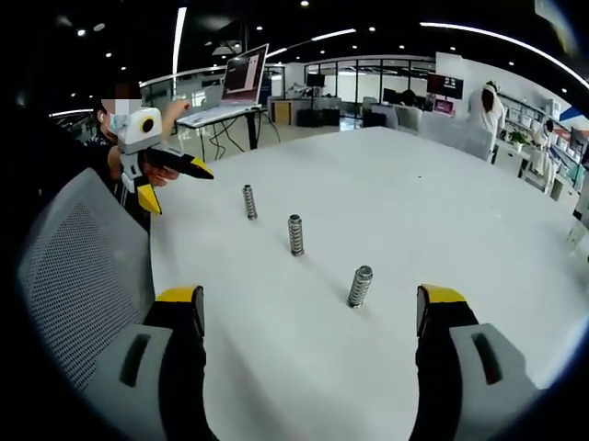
In this image, the depth of the point at <353, 94> is roughly 4667 millimetres.
The vector from the point at <282, 123> to the point at <311, 235> has a length of 4657 millimetres.
distance from the point at <211, 68> to the point at <259, 50> is roughly 5919 millimetres
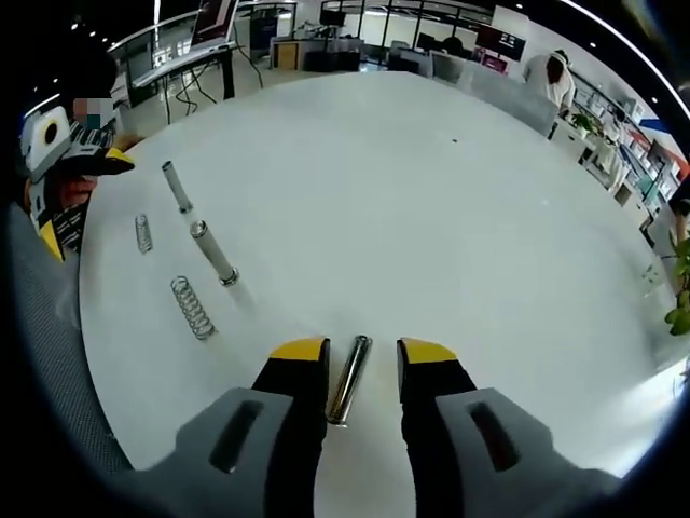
In this image, the depth of the point at <454, 212> is roughly 247 millimetres.
The vector from the point at <454, 212> to the point at <455, 177> has a length of 90 millimetres.
distance from the point at <290, 251> to the point at <274, 130> is roughly 278 millimetres
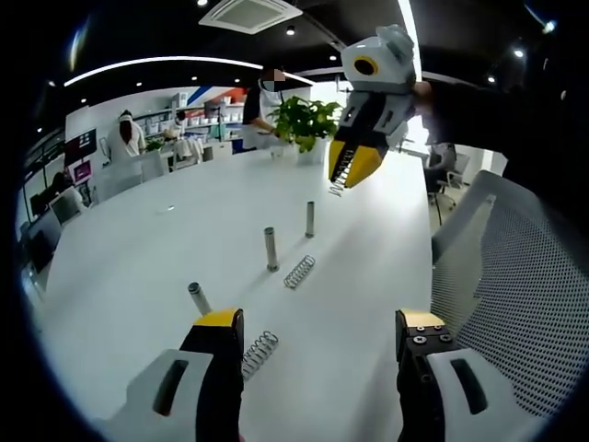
In this image, the depth of the point at <360, 176> is roughly 196 millimetres.
The vector from the point at <354, 286> to the point at <378, 217> has a length of 219 millimetres.
distance from the point at <249, 277> to the point at <360, 176> is roughly 179 millimetres
